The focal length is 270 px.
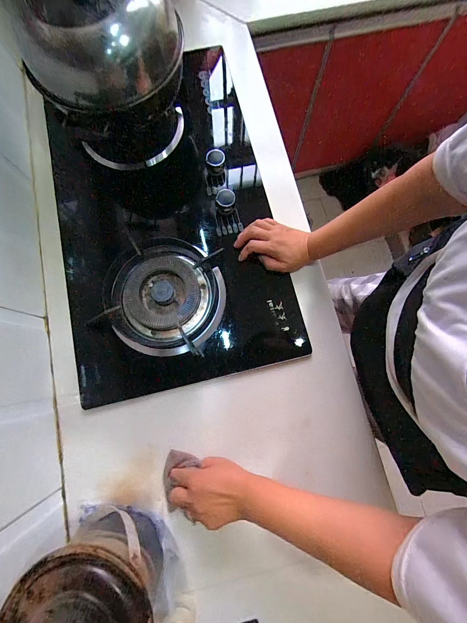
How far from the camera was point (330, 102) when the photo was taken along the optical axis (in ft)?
3.382

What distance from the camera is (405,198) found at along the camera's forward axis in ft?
1.214

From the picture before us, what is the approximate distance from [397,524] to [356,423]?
182 millimetres

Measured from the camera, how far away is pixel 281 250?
500 mm

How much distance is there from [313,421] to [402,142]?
1286 mm

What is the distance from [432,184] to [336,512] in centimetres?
41.9

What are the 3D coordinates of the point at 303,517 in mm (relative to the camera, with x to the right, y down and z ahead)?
(87, 256, 339)

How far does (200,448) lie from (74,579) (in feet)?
0.705

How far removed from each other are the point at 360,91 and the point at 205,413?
1242mm

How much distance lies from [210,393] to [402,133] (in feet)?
4.360

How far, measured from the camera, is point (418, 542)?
0.807 ft

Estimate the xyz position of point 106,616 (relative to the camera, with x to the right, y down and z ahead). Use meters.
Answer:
(-0.140, 0.336, 0.301)

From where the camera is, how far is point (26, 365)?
1.500 feet

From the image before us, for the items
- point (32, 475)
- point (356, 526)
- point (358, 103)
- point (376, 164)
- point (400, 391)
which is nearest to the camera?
point (356, 526)

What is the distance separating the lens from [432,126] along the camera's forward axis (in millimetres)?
1158

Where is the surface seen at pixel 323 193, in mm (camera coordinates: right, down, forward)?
(443, -577, 1338)

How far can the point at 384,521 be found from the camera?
307 millimetres

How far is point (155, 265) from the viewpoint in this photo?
1.669 feet

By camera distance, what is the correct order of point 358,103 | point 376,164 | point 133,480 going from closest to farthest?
point 133,480
point 358,103
point 376,164

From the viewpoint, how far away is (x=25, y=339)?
460mm

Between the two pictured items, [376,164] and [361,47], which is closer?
[361,47]

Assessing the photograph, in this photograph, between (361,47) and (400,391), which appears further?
(361,47)

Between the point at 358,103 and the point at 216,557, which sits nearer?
the point at 216,557
